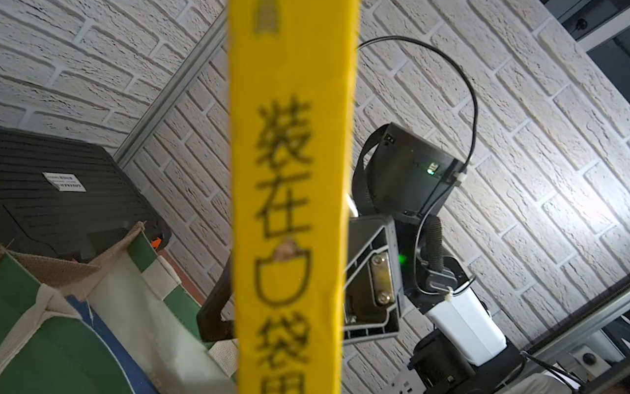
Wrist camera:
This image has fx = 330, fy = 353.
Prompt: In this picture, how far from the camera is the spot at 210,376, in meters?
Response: 0.351

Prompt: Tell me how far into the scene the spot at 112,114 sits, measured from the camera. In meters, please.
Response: 0.728

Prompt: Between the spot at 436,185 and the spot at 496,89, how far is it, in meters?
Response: 0.558

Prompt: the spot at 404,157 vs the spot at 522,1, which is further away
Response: spot at 522,1

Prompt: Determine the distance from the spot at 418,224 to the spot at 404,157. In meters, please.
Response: 0.064

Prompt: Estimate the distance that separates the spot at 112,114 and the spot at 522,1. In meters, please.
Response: 0.889

